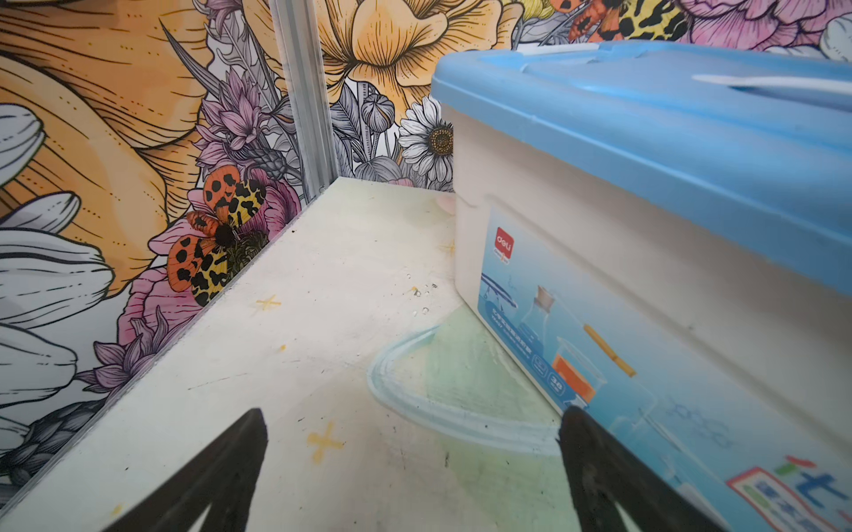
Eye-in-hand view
Operator: Please estimate the fingertips' distance from the blue-lidded box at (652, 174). Give it in cm. No need to be exact.
Robot: 10
Operator: What is the fingertip distance to the white handle at (752, 80) (cm)? No need to be exact.
Robot: 21
